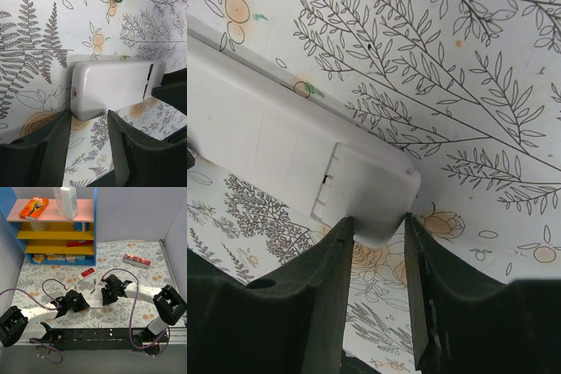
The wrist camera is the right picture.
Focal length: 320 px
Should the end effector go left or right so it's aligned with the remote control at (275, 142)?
I'm going with left.
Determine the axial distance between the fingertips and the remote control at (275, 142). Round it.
Around 0.02 m to go.
